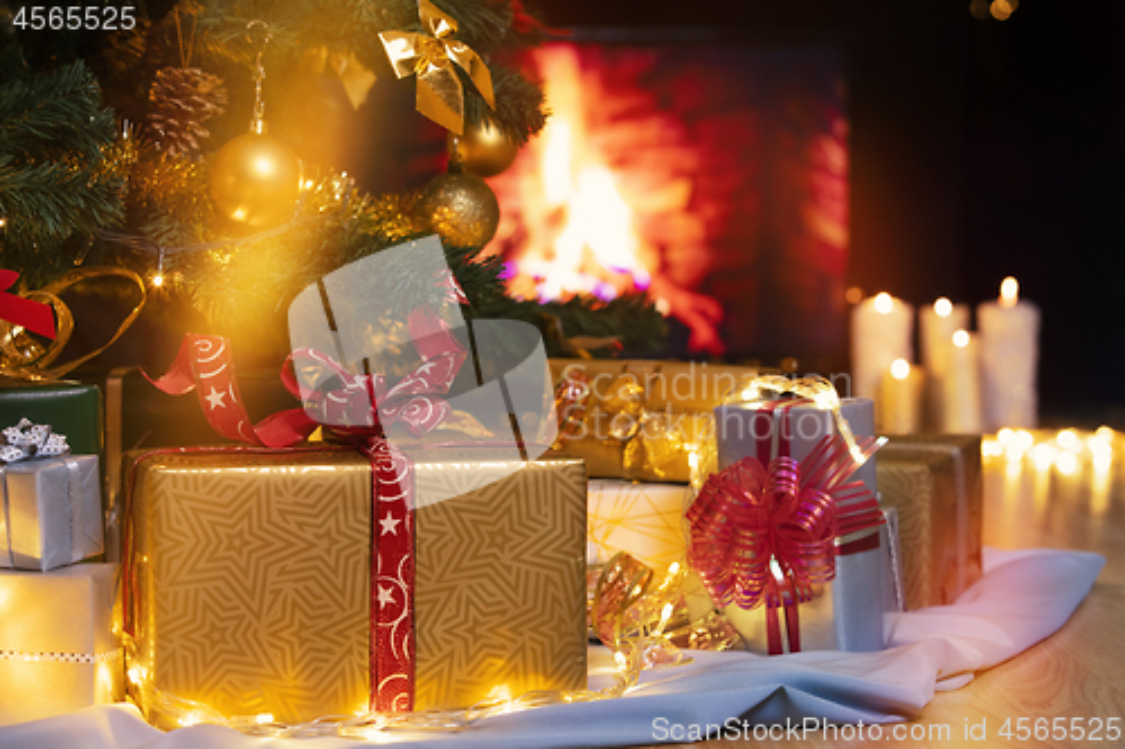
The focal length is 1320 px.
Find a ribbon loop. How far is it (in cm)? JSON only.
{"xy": [779, 527], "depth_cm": 81.0}
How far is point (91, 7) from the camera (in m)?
0.926
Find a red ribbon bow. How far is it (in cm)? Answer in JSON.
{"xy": [365, 430], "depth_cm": 77.0}
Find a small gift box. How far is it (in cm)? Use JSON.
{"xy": [325, 592], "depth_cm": 72.3}
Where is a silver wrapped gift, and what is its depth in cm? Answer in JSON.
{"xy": [856, 552], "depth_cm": 83.4}
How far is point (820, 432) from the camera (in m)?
0.828
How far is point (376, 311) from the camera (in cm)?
85.4
